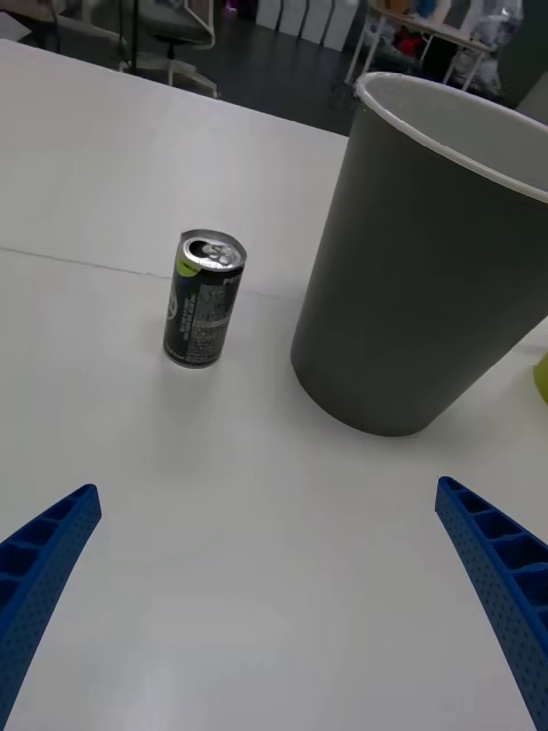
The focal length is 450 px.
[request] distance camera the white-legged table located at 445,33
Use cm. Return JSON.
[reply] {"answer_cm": 395.9}
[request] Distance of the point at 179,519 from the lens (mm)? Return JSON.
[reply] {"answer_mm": 297}
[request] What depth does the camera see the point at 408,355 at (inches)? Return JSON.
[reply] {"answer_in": 12.6}
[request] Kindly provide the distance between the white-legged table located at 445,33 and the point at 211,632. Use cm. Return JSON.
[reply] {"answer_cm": 509.8}
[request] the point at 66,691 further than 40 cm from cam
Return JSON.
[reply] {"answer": false}
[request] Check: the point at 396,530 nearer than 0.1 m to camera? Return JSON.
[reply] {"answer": false}
